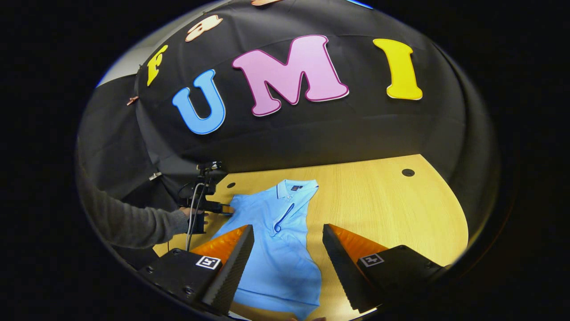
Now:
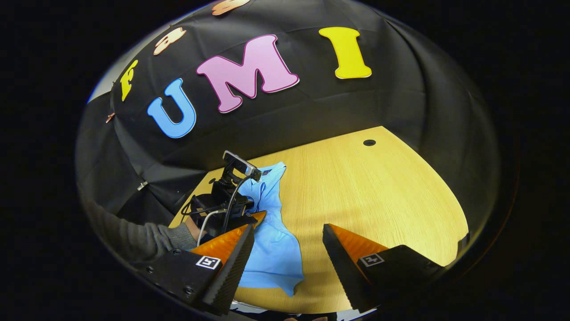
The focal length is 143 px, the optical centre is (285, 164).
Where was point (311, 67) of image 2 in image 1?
[362, 79]
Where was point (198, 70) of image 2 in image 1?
[235, 63]
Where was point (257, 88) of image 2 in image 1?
[300, 94]
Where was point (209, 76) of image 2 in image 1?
[246, 71]
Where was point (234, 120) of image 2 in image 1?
[269, 125]
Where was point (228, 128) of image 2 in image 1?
[260, 133]
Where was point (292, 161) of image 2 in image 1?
[324, 181]
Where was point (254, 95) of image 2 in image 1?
[295, 101]
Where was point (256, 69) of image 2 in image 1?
[302, 72]
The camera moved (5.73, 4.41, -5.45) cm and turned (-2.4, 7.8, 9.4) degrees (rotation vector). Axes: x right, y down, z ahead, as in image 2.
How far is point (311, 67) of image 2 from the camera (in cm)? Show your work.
In image 1: (362, 79)
Lens distortion: too large to triangulate
Depth ≈ 42.5 cm
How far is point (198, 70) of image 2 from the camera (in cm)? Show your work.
In image 1: (235, 63)
Lens distortion: too large to triangulate
Depth ≈ 39.1 cm
